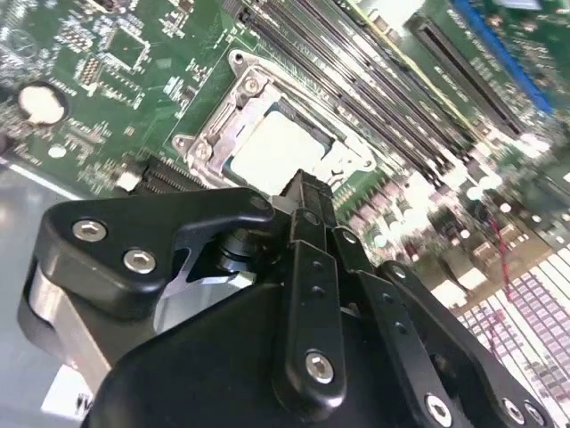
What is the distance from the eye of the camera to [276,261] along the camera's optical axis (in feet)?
0.347

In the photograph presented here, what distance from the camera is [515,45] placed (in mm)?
161

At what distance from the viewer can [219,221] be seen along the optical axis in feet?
0.323

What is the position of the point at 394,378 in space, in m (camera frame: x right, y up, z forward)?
(0.022, -0.033, 0.069)

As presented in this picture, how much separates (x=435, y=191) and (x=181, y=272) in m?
0.188

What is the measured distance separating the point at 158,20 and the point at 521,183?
0.238 m

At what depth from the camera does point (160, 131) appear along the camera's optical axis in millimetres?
199

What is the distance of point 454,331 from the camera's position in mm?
99

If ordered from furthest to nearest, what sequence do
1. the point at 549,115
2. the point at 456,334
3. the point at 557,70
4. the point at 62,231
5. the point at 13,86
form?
the point at 549,115
the point at 13,86
the point at 557,70
the point at 456,334
the point at 62,231

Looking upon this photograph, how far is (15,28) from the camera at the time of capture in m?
0.167

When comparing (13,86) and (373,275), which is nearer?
(373,275)

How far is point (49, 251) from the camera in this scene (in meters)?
0.068

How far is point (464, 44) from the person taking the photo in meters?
0.180

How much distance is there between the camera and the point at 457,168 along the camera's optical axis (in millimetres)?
205

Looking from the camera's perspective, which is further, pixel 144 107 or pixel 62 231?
pixel 144 107

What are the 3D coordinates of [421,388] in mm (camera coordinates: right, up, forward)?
(27, -34, 67)

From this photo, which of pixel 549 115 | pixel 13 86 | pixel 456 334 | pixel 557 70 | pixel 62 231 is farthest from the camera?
pixel 549 115

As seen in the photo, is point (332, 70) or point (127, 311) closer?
point (127, 311)

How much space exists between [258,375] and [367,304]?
0.122 ft

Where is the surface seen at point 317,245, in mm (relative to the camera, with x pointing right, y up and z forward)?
(10, -11, 109)

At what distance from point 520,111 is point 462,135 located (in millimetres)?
36

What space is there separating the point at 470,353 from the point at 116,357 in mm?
85

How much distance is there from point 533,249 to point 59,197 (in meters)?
0.296
